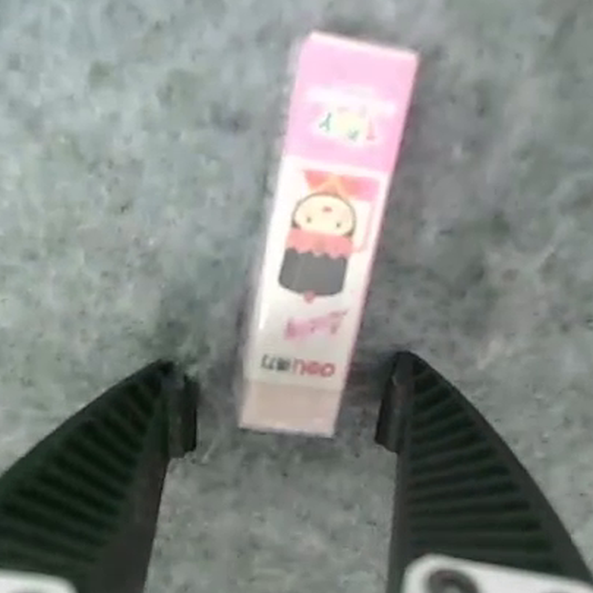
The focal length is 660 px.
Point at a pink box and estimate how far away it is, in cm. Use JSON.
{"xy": [352, 95], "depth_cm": 10.3}
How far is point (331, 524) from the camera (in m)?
0.133
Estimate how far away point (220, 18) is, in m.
0.105
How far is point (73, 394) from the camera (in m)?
0.120
